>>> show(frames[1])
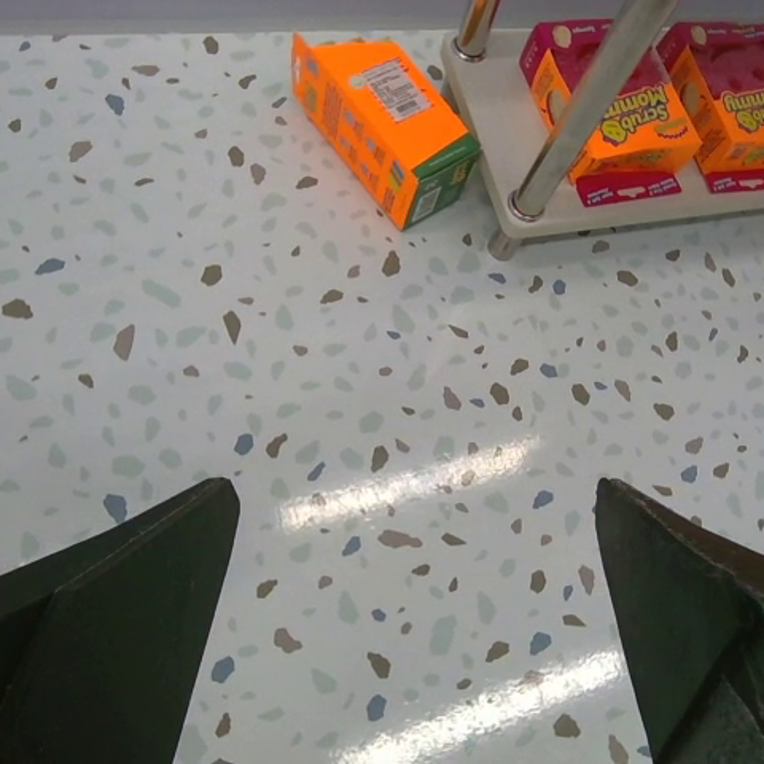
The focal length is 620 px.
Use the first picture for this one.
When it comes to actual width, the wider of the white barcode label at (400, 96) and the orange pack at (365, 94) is the orange pack.
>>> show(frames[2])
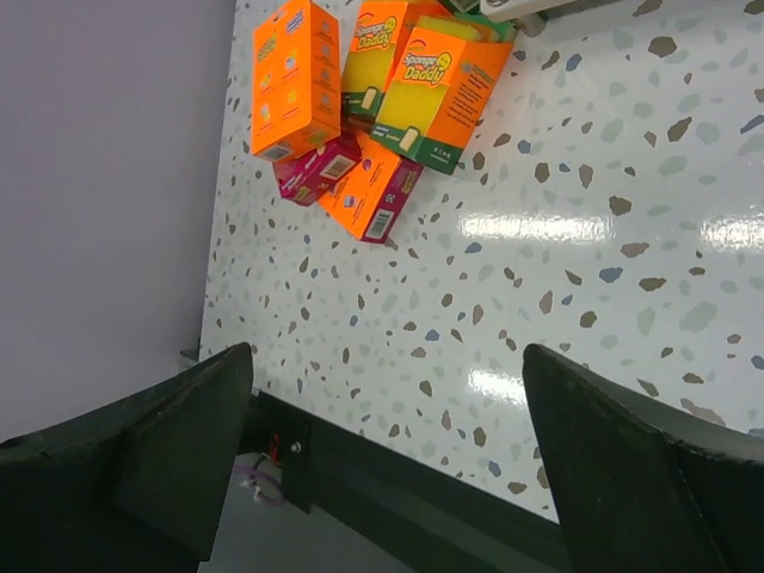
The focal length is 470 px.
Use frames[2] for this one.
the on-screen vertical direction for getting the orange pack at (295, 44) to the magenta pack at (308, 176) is down
